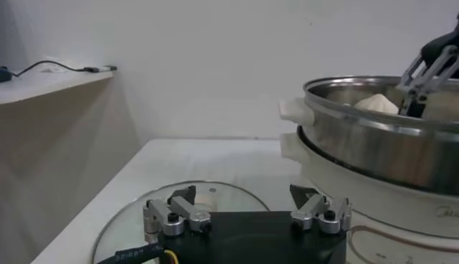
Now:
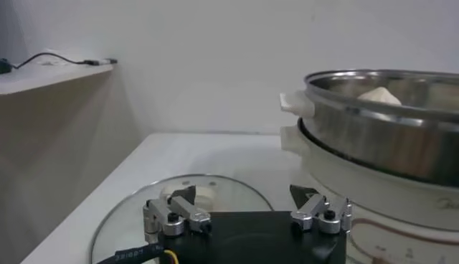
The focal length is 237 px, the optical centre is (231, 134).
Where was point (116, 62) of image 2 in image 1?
[116, 68]
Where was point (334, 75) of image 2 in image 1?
[333, 82]
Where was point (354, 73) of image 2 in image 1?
[352, 80]
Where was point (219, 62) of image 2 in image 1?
[218, 68]
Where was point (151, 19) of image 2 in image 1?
[151, 26]
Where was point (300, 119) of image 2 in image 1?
[300, 127]
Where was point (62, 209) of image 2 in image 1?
[61, 215]
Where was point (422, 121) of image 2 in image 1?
[420, 131]
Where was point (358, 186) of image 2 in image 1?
[358, 193]
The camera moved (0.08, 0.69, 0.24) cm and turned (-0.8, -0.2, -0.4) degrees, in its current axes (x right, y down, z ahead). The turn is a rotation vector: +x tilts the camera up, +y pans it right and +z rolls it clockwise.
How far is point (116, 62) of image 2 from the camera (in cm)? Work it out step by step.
In image 1: (116, 68)
Lens distortion: small
Without the rotation = (116, 68) rotated by (0.8, 0.2, 0.4) degrees = (117, 64)
Shift in y = 64 - 62 = 2 px, too small to triangulate
Estimated depth ≈ 67.5 cm
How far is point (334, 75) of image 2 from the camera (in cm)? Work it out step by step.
In image 1: (333, 82)
Lens distortion: small
Without the rotation = (333, 82) rotated by (0.8, 0.2, 0.4) degrees = (335, 79)
Shift in y = 79 - 75 = 4 px, too small to triangulate
Estimated depth ≈ 43.2 cm
